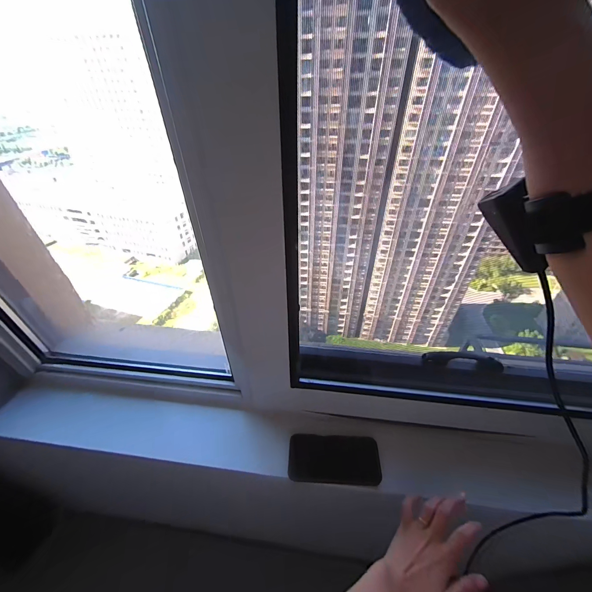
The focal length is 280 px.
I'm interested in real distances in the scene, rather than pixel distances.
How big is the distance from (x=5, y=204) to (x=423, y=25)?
78.3cm

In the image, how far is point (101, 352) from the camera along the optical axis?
0.650 metres

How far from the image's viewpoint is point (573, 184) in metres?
0.149

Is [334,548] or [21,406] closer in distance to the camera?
[21,406]

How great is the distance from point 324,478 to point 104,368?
1.762 ft

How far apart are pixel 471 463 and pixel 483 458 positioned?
0.081 ft

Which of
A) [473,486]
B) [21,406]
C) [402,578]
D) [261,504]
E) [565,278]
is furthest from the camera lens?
[261,504]

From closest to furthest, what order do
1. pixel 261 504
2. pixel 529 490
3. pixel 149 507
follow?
pixel 529 490 → pixel 149 507 → pixel 261 504

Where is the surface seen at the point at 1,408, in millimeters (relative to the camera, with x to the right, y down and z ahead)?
(-629, 239, 590)

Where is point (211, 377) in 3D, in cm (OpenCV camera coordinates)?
(-20.1, 19.5, 65.9)

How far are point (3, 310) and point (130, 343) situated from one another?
252 mm

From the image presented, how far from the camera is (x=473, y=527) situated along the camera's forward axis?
376 millimetres

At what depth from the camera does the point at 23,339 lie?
574mm

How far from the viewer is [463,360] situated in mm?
546

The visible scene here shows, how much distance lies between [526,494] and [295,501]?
83.1 cm

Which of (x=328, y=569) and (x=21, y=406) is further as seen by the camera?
(x=328, y=569)

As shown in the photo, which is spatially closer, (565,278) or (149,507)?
(565,278)

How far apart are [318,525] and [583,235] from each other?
121.4cm

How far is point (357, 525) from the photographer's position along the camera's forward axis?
0.985m

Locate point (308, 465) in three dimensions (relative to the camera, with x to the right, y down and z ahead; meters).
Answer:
(0.022, 0.303, 0.496)

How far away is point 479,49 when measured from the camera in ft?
0.531

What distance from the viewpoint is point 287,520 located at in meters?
1.000

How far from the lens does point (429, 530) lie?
1.250ft
